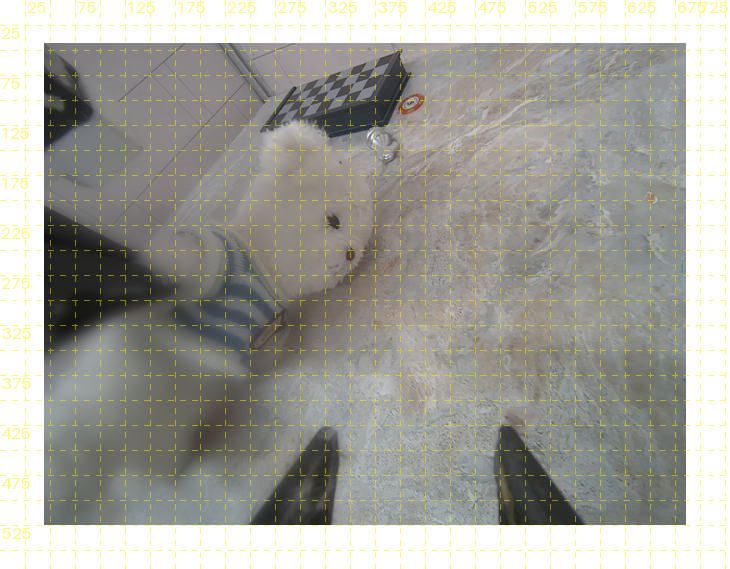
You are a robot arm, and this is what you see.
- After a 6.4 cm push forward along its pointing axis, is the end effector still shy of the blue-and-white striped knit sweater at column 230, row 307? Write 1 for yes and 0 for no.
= 1
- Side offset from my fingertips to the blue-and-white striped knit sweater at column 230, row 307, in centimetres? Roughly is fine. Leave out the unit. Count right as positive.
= -13
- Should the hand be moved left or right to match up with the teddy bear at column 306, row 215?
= left
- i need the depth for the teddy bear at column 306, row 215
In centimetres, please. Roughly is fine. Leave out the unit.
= 28
